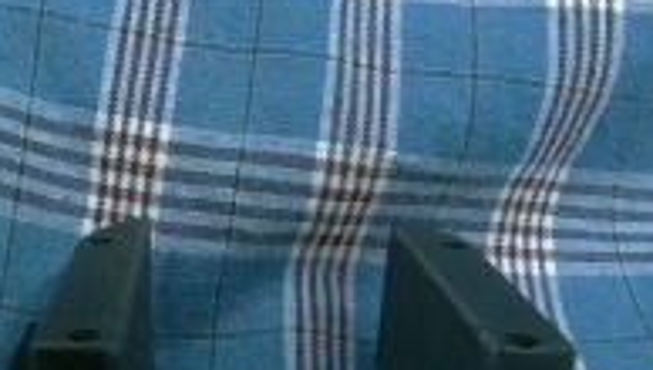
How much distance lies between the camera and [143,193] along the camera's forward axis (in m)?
0.109

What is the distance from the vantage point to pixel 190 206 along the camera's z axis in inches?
4.34

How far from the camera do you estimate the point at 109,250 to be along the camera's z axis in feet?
0.290

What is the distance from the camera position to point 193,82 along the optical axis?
4.75 inches

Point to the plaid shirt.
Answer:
[425,72]
